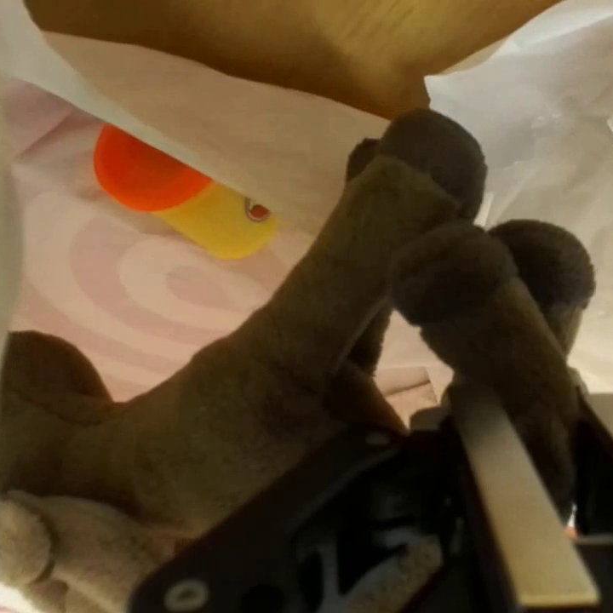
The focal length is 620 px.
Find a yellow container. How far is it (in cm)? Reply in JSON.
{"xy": [218, 225], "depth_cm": 24.1}
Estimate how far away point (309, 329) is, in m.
0.135
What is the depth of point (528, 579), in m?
0.073
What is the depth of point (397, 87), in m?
0.226
